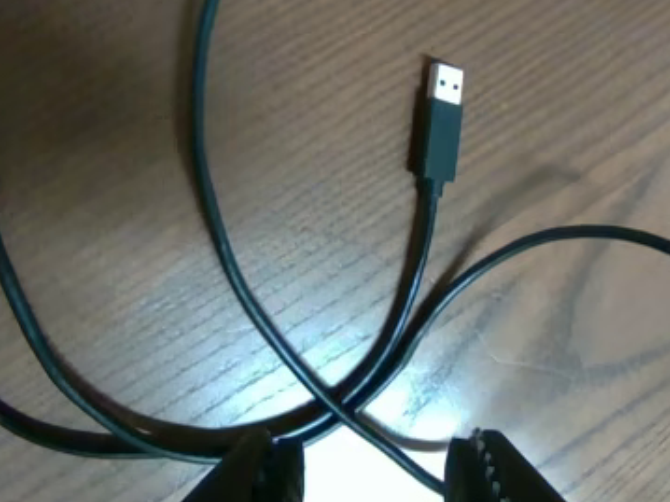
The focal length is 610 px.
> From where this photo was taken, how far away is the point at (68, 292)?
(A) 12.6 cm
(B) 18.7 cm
(B) 18.7 cm
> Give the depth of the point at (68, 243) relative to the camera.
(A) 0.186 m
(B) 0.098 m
(A) 0.186 m
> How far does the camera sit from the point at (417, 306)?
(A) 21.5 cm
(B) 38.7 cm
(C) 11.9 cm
(A) 21.5 cm
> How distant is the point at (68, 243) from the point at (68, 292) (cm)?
1.5 cm.
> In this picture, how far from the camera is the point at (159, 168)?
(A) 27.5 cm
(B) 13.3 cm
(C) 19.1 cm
(C) 19.1 cm
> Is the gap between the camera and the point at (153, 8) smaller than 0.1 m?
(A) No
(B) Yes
(A) No
